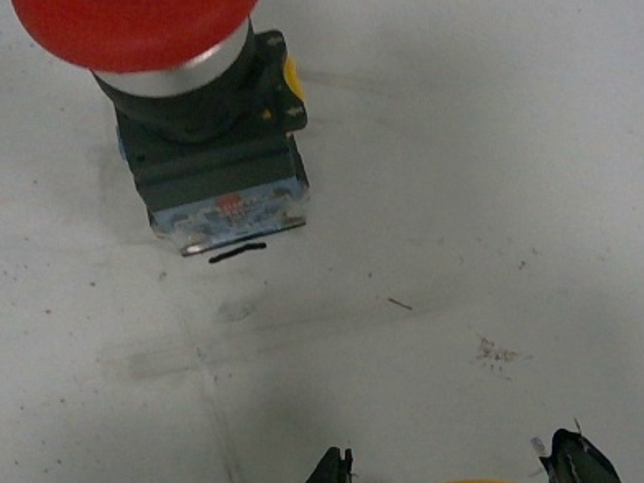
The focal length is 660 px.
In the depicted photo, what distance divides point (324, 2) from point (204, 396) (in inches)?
4.58

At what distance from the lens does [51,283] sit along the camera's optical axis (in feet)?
0.54

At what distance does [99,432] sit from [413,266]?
8.2 centimetres

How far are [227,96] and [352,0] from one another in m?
0.09

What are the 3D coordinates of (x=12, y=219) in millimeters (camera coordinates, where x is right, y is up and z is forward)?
(-78, 5, 171)

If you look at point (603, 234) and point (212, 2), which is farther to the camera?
point (603, 234)

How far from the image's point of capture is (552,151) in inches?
6.71

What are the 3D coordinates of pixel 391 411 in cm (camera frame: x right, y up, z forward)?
(1.6, -3.9, 14.5)

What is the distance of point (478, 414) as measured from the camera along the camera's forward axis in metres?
0.14

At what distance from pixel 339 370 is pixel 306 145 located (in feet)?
0.20

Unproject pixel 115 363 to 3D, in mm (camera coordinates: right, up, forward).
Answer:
(-48, -29, 154)

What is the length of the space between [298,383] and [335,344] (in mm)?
13

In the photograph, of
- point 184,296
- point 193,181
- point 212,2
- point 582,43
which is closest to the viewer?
point 212,2

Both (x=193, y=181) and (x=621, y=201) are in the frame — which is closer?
(x=193, y=181)

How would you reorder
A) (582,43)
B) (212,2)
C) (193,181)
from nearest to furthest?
(212,2)
(193,181)
(582,43)

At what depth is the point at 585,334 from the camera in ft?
0.49

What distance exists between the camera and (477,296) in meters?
0.15

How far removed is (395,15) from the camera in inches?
7.54

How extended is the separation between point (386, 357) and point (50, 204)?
9.4 centimetres

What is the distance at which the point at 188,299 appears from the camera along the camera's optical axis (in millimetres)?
160

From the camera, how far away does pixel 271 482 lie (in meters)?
0.14

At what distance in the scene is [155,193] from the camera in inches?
5.36

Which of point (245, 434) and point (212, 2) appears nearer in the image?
point (212, 2)
